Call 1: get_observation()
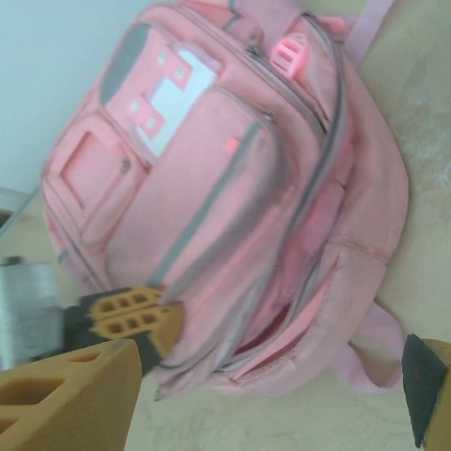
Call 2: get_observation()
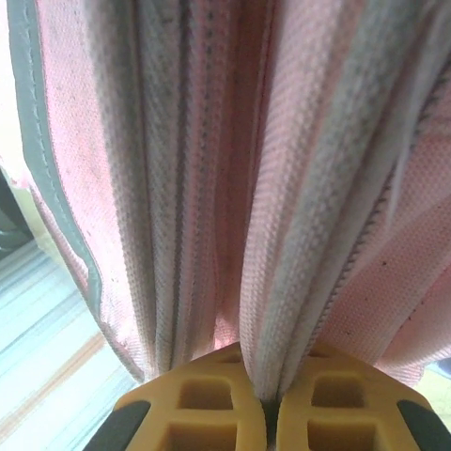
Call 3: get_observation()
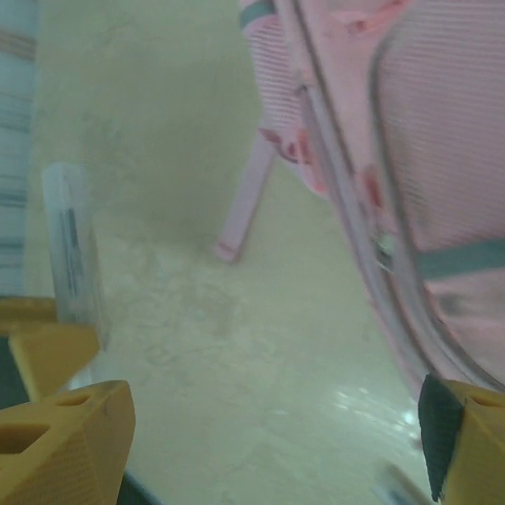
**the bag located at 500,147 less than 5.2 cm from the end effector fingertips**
Nope

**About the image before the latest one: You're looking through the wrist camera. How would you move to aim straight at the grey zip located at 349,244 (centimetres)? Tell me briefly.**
Shift it 1.2 cm to the right and 4.3 cm up.

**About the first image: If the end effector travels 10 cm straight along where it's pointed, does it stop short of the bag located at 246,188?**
Yep

